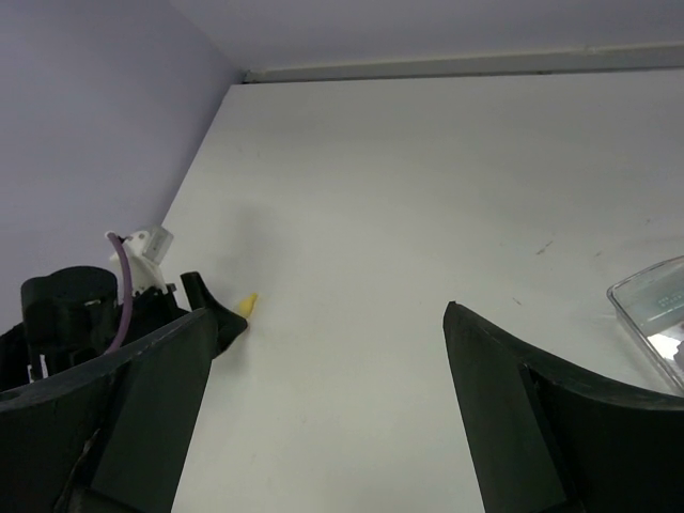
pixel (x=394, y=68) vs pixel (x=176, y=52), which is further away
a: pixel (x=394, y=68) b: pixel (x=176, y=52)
b

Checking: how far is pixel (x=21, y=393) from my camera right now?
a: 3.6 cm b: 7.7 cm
b

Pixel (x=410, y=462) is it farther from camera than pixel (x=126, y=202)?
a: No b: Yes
a

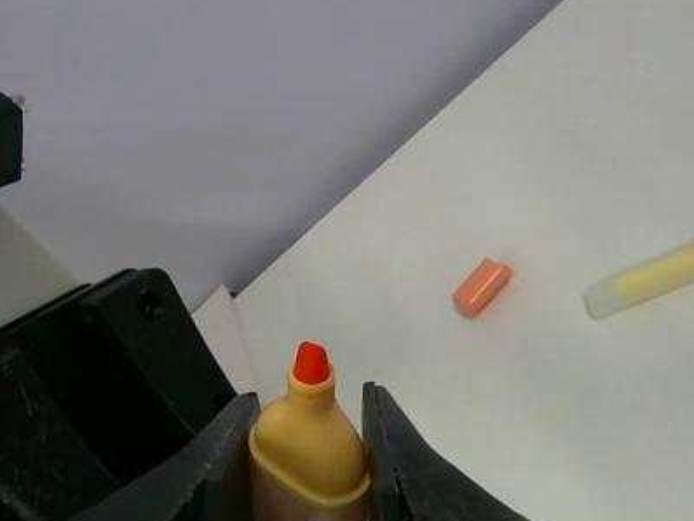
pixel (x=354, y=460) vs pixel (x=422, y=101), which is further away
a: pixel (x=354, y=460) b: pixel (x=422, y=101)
b

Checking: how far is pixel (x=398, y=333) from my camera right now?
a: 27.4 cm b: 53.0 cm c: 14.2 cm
b

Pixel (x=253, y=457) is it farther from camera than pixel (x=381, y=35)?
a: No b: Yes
a

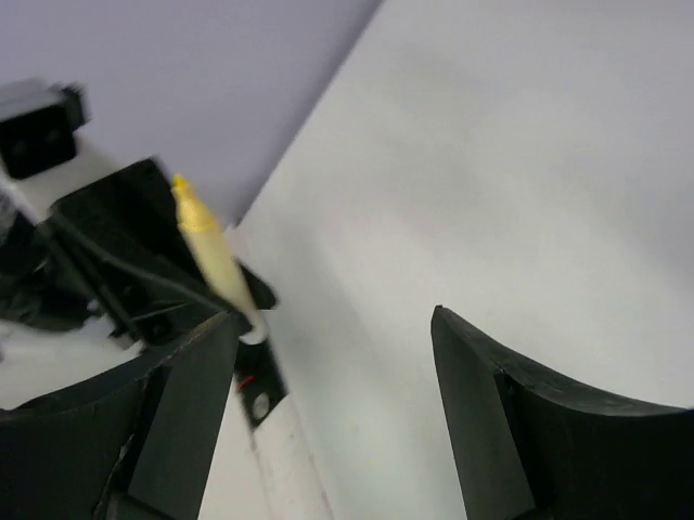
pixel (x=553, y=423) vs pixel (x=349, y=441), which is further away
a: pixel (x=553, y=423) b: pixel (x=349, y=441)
b

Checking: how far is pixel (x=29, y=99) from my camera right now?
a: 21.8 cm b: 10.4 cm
a

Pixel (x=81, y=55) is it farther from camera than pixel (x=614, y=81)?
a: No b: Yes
b

